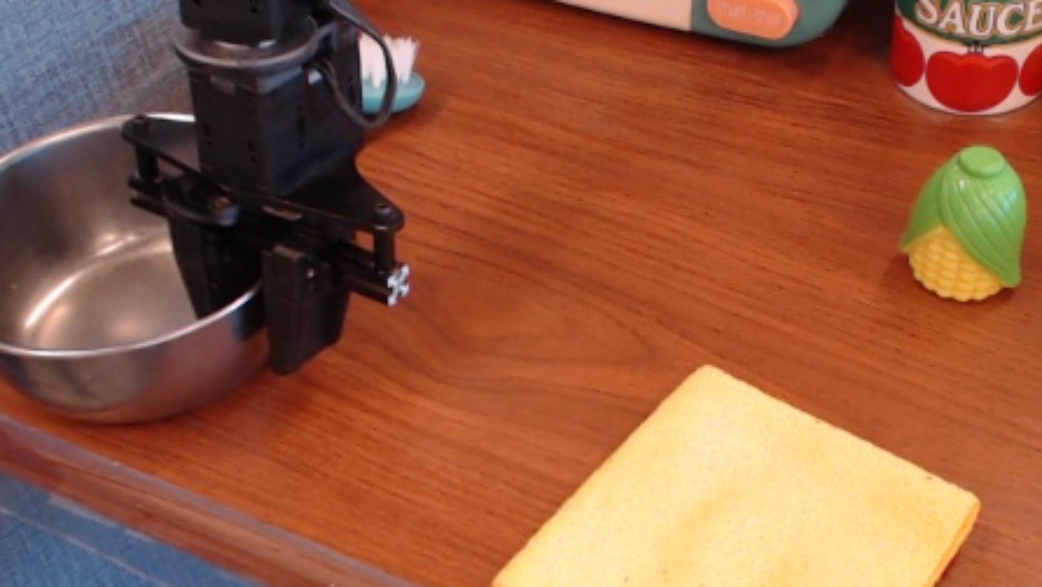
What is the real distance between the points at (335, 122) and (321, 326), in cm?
6.7
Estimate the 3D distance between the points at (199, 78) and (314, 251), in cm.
5.9
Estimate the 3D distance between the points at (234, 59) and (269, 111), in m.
0.02
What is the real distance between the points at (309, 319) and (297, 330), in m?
0.006
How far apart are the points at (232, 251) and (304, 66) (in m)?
0.07
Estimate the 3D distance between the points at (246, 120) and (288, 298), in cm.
5.6
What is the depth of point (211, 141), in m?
0.42
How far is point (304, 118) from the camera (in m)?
0.42
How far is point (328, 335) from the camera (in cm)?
46.5
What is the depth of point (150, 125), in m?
0.45
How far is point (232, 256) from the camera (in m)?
0.46
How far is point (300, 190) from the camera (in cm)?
42.3
